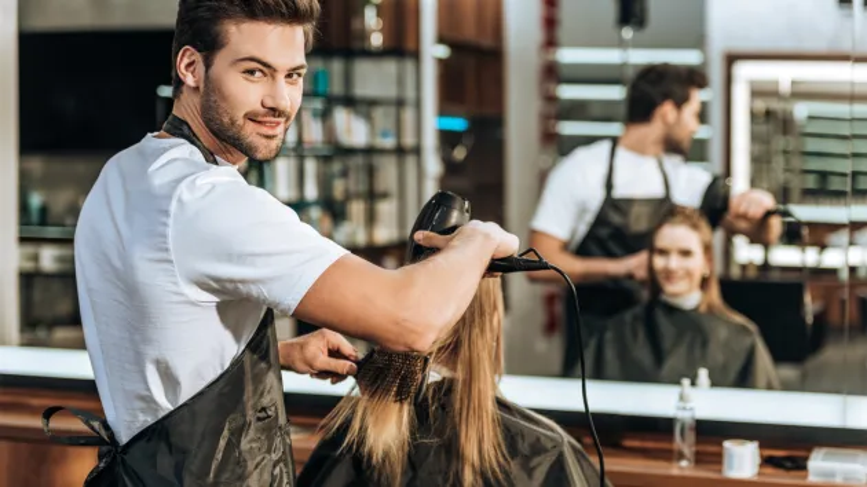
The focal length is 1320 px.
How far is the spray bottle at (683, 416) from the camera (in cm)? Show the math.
Edges: (686, 377), (683, 467)
Physical span ≈ 19.3 cm
Apparent span = √((686 - 683)² + (467 - 377)²) = 90 px
Distance from the camera = focal length · physical span / apparent span = 1320 · 19.3 / 90 = 283.1 cm
